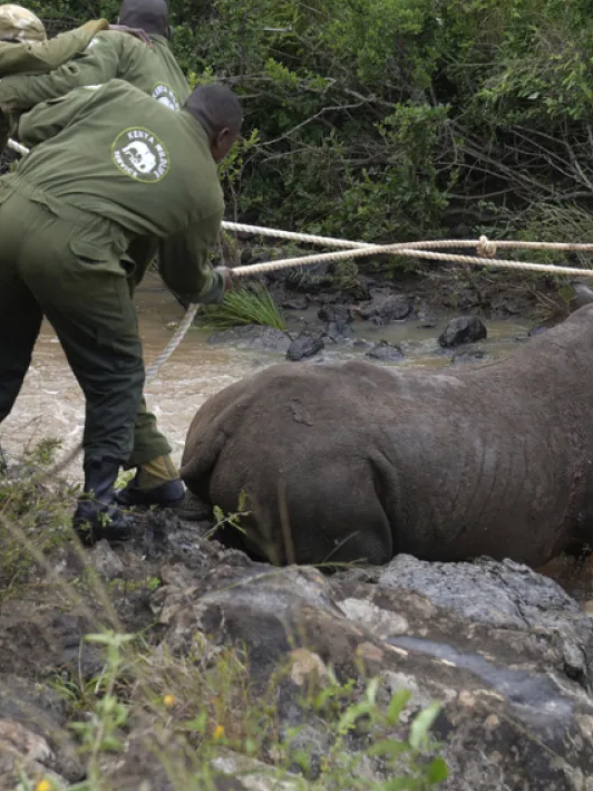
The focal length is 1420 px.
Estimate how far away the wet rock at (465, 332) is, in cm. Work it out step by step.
Opposite edges: (437, 341), (487, 329)
Actual size ≈ 39.9 cm
Apparent size = √((487 - 437)² + (341 - 329)²) = 51 px
Distance = focal length · actual size / apparent size = 1420 · 39.9 / 51 = 1110.9 cm
